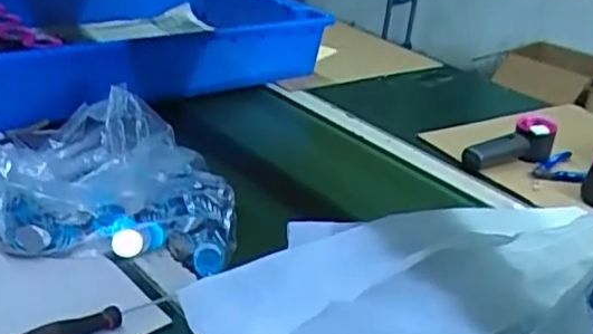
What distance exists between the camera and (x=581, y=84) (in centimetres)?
254.5

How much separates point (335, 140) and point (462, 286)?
38.8 cm

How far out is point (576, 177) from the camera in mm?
960

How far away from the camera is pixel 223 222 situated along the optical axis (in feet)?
2.363

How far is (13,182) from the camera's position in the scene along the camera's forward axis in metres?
0.676

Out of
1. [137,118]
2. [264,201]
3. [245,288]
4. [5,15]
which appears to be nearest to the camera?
[245,288]

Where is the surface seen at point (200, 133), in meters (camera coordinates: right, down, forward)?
(-0.143, -0.050, 1.006)

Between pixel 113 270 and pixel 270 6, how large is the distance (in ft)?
2.570

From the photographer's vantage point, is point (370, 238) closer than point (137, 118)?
Yes

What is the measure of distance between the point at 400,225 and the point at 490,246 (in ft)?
0.300

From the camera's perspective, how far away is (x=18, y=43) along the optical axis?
3.426 ft

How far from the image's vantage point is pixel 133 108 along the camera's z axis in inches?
30.12

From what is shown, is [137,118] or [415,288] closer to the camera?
[415,288]

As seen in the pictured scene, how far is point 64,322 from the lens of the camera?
1.812 ft

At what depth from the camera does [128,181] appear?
72.6 centimetres

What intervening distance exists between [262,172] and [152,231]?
0.275 m

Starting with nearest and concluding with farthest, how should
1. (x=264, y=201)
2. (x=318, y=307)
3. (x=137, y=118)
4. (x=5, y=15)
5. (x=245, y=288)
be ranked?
1. (x=318, y=307)
2. (x=245, y=288)
3. (x=137, y=118)
4. (x=264, y=201)
5. (x=5, y=15)

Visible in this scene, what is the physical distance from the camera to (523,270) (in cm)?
69.4

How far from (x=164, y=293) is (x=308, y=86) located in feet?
2.047

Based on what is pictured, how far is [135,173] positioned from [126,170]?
0.033ft

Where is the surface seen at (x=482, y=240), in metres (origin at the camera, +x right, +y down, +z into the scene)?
(0.187, 0.074, 0.682)

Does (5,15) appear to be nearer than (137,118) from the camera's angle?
No

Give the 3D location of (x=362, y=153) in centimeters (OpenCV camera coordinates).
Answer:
(9.6, -2.0, 99.1)
